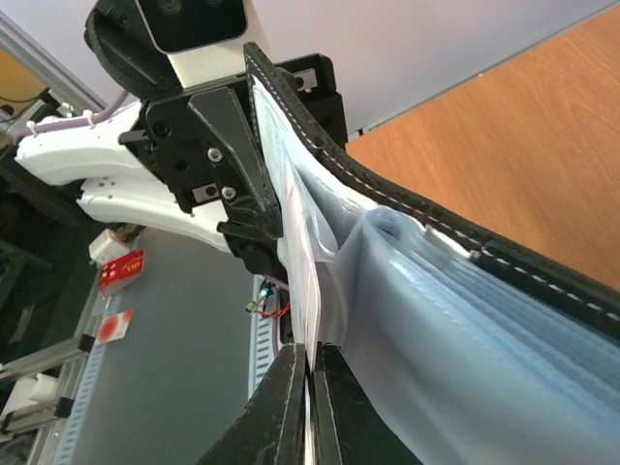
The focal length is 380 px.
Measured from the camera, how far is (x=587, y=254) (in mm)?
353

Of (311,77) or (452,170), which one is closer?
(311,77)

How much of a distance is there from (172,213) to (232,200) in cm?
27.0

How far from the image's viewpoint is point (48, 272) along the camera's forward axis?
3.304m

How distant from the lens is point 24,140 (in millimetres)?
402

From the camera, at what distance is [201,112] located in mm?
160

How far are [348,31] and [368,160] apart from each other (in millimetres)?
200

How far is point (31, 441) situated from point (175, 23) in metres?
0.786

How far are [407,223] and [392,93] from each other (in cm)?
64.2

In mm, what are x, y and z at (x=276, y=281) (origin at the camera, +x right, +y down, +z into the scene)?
(-38, 64, 475)

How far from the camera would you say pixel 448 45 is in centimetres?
60.2

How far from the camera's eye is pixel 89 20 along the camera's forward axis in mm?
215

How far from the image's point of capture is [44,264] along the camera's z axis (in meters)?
3.286

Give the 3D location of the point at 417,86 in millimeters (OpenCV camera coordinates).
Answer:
(189, -247, 654)

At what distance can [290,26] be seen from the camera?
0.572 m

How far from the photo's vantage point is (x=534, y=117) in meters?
0.472

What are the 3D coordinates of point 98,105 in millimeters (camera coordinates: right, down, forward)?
(-357, -213, 644)

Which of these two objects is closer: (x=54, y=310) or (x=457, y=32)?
(x=457, y=32)

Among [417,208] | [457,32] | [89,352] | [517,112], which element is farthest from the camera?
[89,352]

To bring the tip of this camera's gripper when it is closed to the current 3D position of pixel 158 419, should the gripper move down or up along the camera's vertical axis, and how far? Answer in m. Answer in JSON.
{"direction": "down", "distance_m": 0.229}

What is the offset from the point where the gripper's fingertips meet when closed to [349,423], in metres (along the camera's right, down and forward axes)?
(0.006, -0.004, -0.037)

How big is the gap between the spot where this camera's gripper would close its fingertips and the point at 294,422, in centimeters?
3.4

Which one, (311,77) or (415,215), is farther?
(311,77)

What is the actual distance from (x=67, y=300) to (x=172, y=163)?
10.449 ft

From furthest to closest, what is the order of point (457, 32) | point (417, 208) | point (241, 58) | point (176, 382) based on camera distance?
point (457, 32), point (176, 382), point (241, 58), point (417, 208)

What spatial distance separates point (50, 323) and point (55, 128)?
2.988 meters

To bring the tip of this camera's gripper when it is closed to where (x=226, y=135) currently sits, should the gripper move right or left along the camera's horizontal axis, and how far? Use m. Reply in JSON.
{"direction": "left", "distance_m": 0.033}
